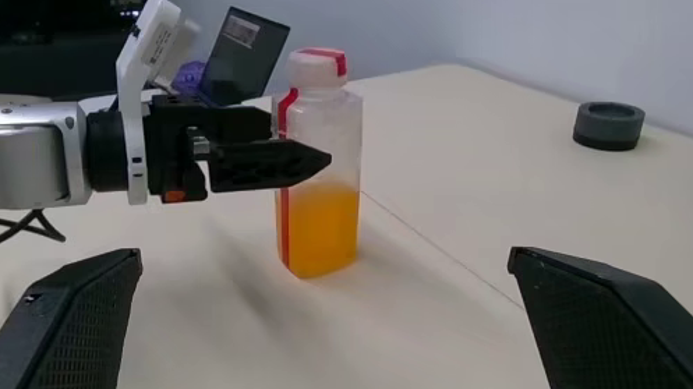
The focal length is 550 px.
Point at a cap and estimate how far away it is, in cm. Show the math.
Pixel: (315, 67)
Endpoints: (288, 69), (346, 66)
Span in the image = sqrt((346 - 288)**2 + (69 - 66)**2) = 58 px
Real span ~ 3.6 cm
Distance from the camera = focal length * real span / span in the image = 550 * 3.6 / 58 = 34.1 cm
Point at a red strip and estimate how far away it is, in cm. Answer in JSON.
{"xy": [292, 98], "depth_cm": 34.2}
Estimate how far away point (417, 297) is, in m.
0.379
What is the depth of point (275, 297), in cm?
38.4
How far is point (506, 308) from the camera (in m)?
0.365
